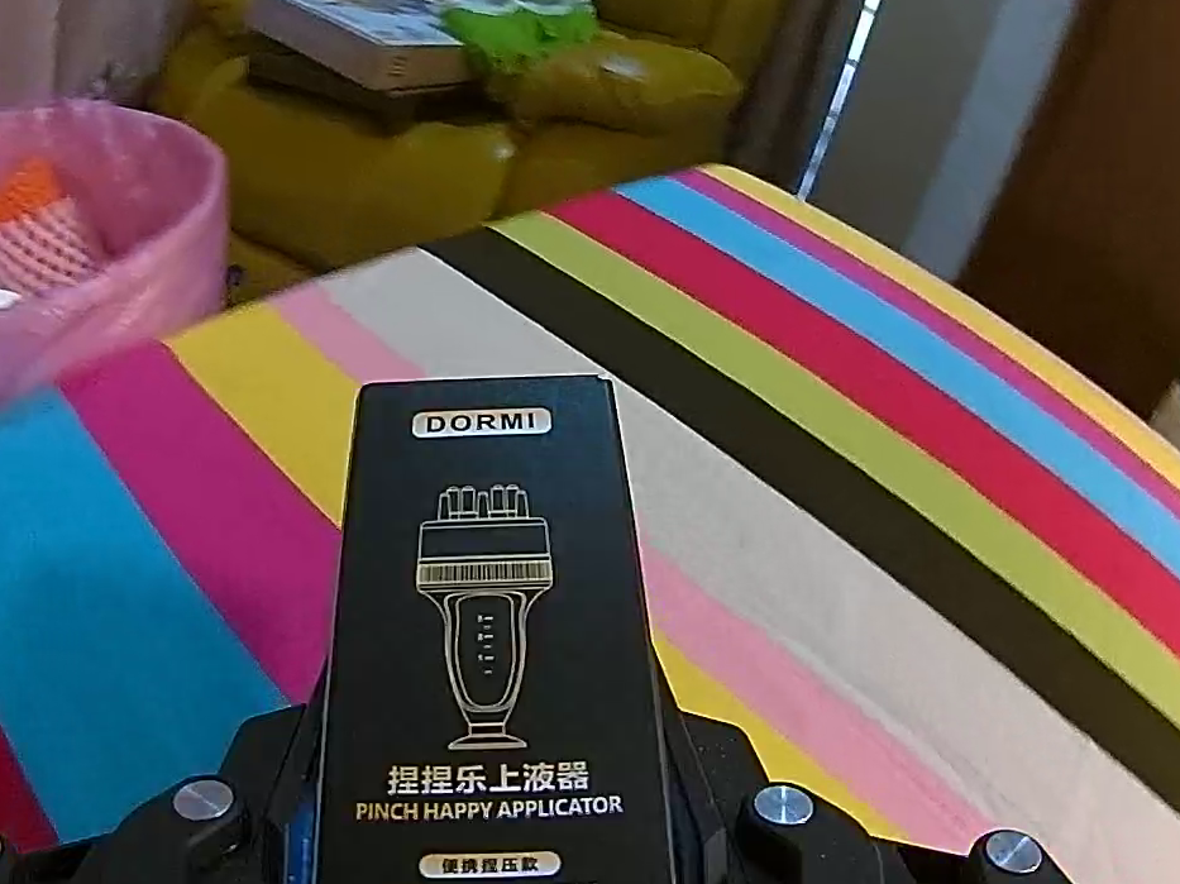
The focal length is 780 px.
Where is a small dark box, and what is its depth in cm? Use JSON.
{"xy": [493, 836], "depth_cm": 7.3}
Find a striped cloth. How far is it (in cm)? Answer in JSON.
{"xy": [964, 608], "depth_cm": 23.8}
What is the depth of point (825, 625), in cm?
22.4
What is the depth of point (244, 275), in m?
1.16
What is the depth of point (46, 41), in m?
1.00
